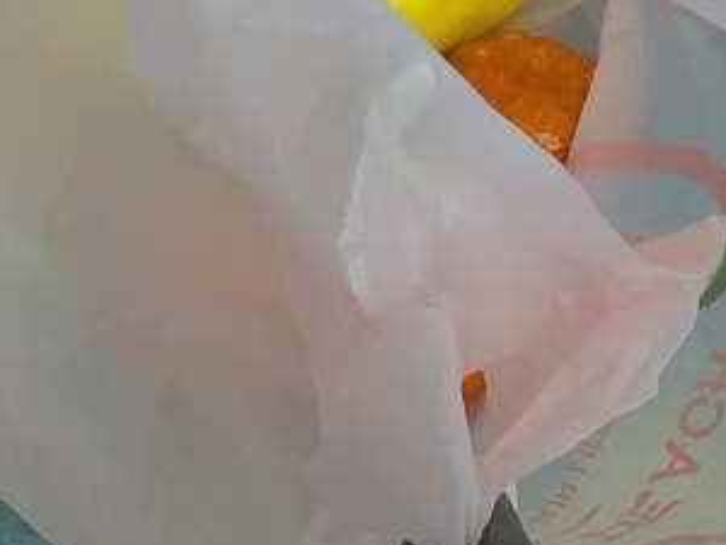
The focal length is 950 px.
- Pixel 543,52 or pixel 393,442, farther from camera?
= pixel 543,52
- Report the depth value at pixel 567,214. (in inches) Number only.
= 5.4
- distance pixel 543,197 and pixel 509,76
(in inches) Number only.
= 9.5
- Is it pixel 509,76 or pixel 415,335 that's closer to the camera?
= pixel 415,335
